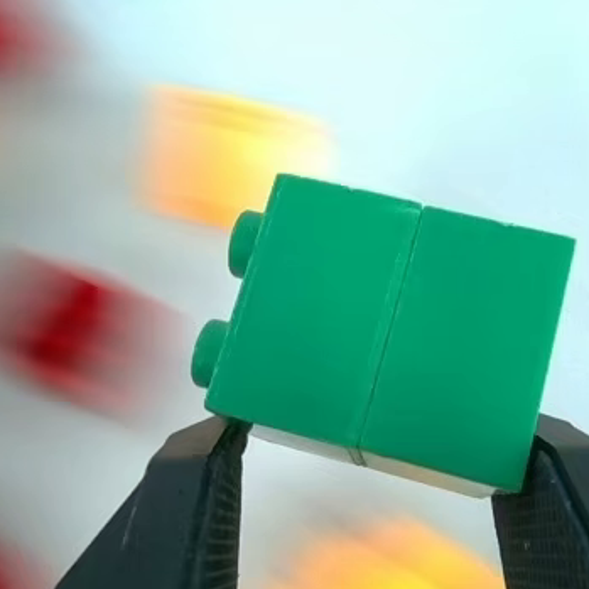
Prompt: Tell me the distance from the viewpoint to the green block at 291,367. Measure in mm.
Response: 86 mm

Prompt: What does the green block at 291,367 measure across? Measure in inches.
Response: 0.8 in

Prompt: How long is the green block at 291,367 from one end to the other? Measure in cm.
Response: 3.4 cm

